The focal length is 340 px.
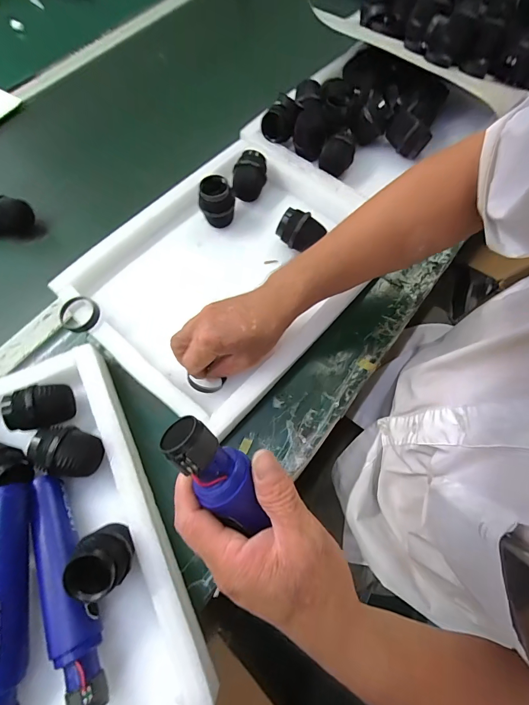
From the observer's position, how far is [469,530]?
260 millimetres

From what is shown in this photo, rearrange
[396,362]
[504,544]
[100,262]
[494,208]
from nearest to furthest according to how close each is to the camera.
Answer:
[504,544], [494,208], [100,262], [396,362]

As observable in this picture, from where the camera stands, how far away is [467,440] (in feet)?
0.89

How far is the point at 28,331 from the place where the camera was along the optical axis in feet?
1.48

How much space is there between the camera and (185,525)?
20.8 cm

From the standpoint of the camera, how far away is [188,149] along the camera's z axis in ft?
2.90

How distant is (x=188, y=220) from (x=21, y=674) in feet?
1.64

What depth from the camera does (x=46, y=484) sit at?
335 mm

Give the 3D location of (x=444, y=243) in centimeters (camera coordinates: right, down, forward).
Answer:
(17.8, -10.8, 34.1)

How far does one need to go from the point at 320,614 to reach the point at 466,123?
28.25 inches

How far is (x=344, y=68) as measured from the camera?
0.58 meters

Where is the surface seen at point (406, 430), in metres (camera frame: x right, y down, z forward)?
(0.156, 0.086, 0.379)

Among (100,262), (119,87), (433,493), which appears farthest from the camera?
(119,87)

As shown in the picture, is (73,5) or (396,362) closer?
(396,362)

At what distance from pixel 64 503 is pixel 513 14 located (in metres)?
0.95

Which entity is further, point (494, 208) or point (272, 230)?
point (272, 230)

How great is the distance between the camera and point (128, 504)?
12.99 inches

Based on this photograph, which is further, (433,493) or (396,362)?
(396,362)

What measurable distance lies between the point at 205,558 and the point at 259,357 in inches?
7.55

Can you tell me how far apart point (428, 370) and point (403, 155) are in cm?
36.3

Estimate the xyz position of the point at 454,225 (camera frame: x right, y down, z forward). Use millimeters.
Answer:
(180, -120, 326)

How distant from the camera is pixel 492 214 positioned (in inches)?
11.33

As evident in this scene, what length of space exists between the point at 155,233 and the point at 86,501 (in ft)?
1.10
